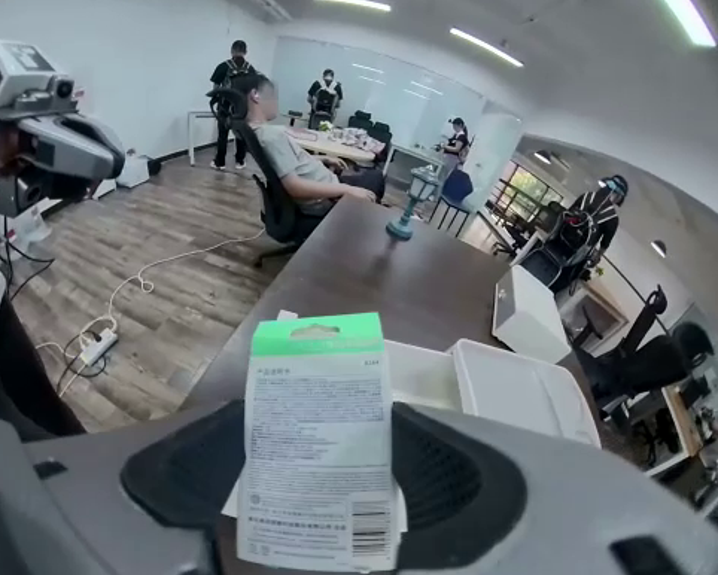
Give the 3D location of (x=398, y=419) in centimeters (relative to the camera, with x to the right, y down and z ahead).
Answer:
(1.8, 5.4, 8.7)

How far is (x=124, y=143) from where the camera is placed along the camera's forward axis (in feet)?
4.96

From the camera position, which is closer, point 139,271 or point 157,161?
point 139,271

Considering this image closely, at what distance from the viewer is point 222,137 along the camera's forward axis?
7.520 feet

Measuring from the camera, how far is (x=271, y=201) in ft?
3.71

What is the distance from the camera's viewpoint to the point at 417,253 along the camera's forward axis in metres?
0.56

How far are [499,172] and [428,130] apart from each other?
5.802 feet

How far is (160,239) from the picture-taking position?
1.24 metres

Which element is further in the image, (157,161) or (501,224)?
(501,224)

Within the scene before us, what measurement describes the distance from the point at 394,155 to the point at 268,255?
3.69 metres

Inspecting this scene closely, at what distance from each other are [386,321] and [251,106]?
4.122 ft

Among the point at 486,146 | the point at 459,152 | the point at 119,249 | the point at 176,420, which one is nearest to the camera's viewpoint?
the point at 176,420

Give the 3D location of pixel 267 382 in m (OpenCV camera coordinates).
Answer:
(-0.041, 0.044, 0.093)

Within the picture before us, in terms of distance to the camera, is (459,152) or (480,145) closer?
(459,152)

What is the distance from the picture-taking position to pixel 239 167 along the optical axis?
271.9cm

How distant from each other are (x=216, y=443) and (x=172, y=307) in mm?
1293

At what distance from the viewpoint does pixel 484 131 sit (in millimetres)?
3960

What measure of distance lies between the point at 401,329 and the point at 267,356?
0.28m

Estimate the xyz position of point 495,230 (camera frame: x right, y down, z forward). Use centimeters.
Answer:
(279.3, -114.8, 432.8)

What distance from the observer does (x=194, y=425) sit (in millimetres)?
53

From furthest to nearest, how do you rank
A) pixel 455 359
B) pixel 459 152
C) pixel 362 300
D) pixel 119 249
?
pixel 459 152 → pixel 119 249 → pixel 362 300 → pixel 455 359

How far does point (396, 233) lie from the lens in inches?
23.73

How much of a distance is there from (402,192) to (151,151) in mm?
4059
